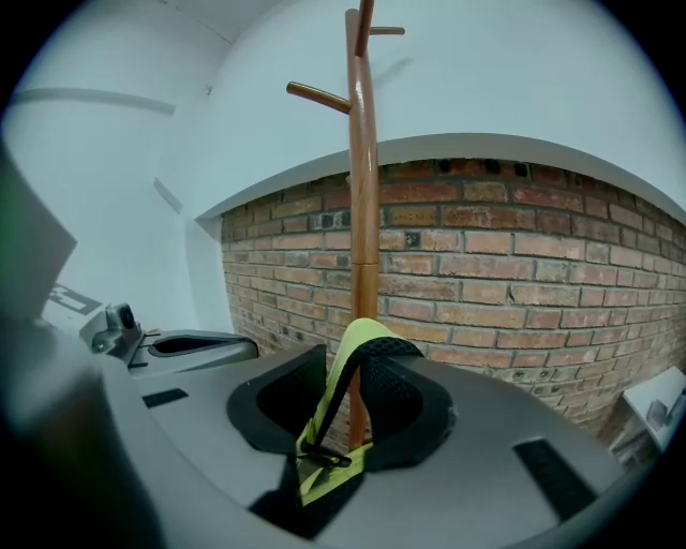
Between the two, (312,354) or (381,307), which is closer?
(312,354)

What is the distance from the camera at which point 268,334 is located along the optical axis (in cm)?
69.2

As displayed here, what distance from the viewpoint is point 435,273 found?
0.353 m

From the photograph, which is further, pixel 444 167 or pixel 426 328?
pixel 426 328

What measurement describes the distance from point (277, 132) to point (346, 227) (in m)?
0.314

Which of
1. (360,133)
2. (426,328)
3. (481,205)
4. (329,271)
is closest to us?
(360,133)

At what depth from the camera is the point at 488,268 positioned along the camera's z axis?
0.295 metres

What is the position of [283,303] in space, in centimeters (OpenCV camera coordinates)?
(-23.3, 13.0, 60.5)

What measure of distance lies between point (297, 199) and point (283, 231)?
122mm

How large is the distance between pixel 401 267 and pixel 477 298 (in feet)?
0.658

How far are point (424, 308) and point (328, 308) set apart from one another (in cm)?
28.5

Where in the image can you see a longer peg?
(318,97)

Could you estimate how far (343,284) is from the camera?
18.48 inches

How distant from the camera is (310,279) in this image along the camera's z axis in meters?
0.524

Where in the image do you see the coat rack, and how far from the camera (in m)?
(362, 213), 0.172 m

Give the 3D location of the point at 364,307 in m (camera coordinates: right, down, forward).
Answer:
(0.026, 0.043, 0.189)

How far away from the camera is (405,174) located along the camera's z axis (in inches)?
13.61

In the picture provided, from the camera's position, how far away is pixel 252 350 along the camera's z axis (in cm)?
12.1

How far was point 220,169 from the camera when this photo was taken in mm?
463
